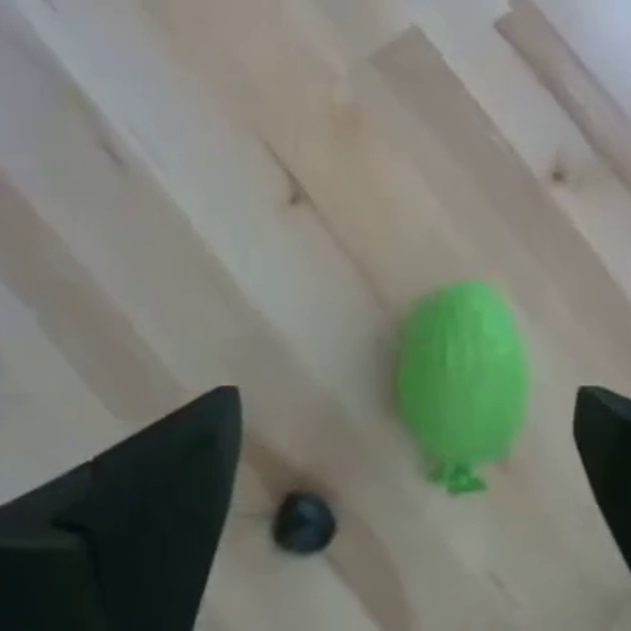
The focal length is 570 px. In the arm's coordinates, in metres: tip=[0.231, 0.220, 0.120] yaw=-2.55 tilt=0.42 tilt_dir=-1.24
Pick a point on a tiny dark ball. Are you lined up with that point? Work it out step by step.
Tiny dark ball: at (305, 519)
Spot straight below the gripper: (357, 372)
Error right in the picture ≈ -0.022 m
Error up in the picture ≈ -0.055 m
Picture right, in the arm's axes = (cos(yaw), sin(yaw)) = (cos(-2.55), sin(-2.55)) = (-0.830, -0.558)
Picture up, in the arm's axes = (-sin(yaw), cos(yaw)) = (0.558, -0.830)
Move = error right × picture right + error up × picture up = -0.022 × (-0.830, -0.558) + (-0.055) × (0.558, -0.830) = (-0.012, 0.058) m
New position = tip + move = (0.231, 0.220) + (-0.012, 0.058) = (0.219, 0.278) m
Distance to move = √((-0.012)² + 0.058²) = 0.059 m
Lined up (within 0.02 m)? 0.059 ≥ 0.02, so no
